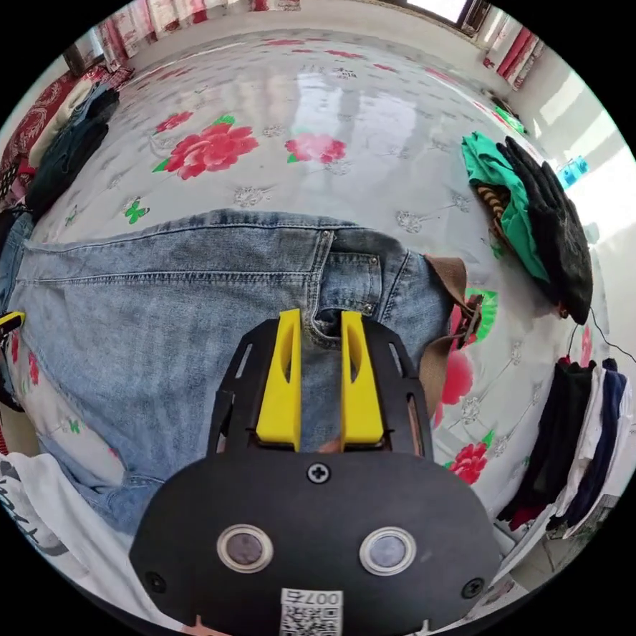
1. I'd like to know the distance between the surface at x=485, y=266 and the surface at x=475, y=218.
approximately 3.4 inches
2. How far into the scene is the surface at x=417, y=248, counting from the camera?
approximately 8.9 inches
3. Along the viewing direction, how far away is the surface at x=475, y=218?
approximately 9.8 inches
4. Of the surface at x=475, y=229 and the surface at x=387, y=377, which is a longer way from the camera?
the surface at x=475, y=229
5. How far away does the surface at x=375, y=440 sit from the point where this was shot?
approximately 2.3 inches
6. Compute the depth of the surface at x=298, y=159 in camera coordinates.
approximately 9.2 inches
